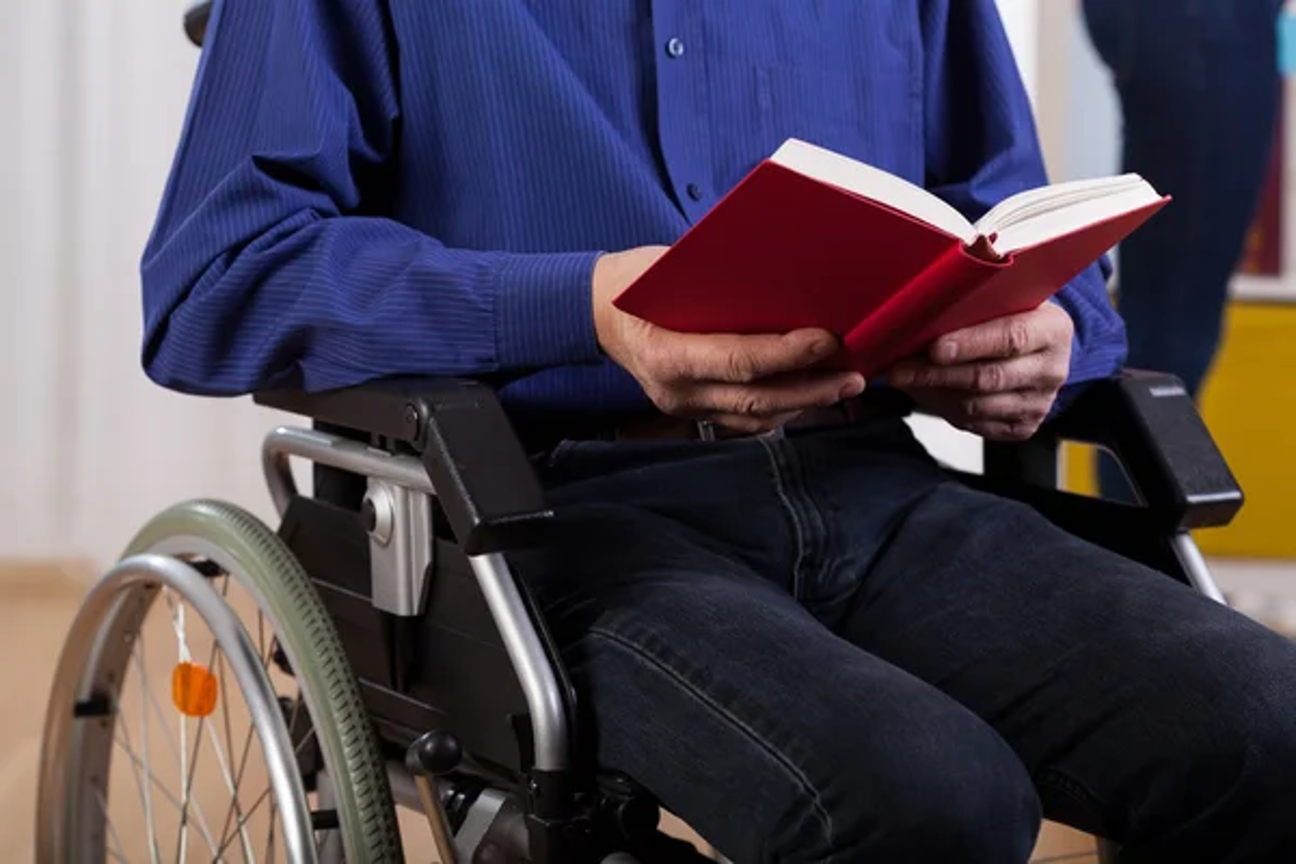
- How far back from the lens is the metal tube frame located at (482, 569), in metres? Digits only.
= 1.42
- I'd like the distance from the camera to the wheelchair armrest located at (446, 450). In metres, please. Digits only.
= 1.41
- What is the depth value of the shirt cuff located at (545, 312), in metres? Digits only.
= 1.52
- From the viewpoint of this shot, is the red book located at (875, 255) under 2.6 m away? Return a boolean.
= true
